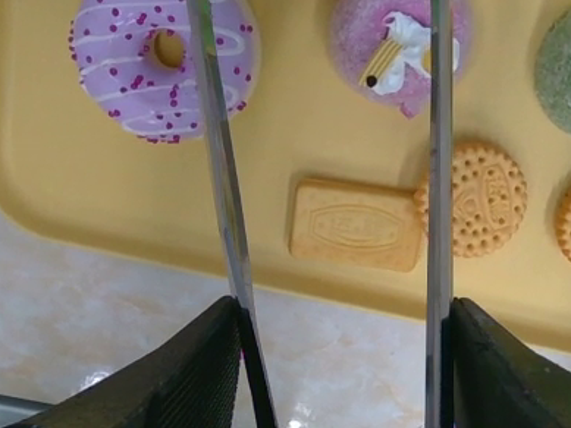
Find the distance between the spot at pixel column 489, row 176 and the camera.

25.4 centimetres

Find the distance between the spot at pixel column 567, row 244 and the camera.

26.1 centimetres

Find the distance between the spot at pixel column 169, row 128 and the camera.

24.4 centimetres

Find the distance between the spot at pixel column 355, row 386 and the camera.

31.2 centimetres

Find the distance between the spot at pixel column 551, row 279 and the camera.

27.8 centimetres

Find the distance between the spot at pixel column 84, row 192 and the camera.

29.0 centimetres

